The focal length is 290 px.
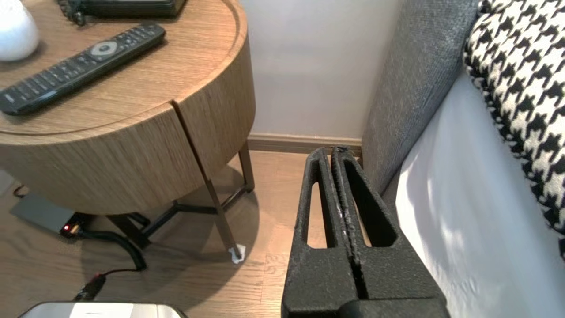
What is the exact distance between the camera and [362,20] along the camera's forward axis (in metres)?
0.617

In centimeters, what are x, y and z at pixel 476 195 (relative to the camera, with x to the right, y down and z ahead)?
(26.2, 4.7, 38.2)

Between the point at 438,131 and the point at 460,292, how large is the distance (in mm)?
249

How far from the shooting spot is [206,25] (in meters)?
0.415

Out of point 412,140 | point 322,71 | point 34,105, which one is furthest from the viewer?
point 322,71

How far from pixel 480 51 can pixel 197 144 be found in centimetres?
36.9

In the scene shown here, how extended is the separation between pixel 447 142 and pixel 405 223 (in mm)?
206

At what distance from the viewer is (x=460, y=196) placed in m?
0.411

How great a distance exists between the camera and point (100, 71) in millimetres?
347

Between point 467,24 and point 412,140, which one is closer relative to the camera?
point 467,24

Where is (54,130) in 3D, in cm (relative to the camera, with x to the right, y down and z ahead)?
(-25.1, -3.3, 30.2)

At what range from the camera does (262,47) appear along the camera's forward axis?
0.723 meters

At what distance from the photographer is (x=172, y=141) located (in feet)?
1.159

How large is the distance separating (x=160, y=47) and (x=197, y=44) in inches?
1.99

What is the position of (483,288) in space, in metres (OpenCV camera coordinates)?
(0.272, 0.175, 0.383)

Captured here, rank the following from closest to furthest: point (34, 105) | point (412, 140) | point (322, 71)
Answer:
point (34, 105), point (412, 140), point (322, 71)

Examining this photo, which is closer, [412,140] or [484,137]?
[484,137]

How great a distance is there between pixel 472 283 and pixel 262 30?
0.649m

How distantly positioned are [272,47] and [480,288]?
2.124 ft

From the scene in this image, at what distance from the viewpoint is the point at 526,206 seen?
31.2 cm

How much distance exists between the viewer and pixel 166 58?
37.3 cm

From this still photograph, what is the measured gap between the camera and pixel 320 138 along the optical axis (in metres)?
1.000

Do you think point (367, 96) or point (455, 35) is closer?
point (455, 35)
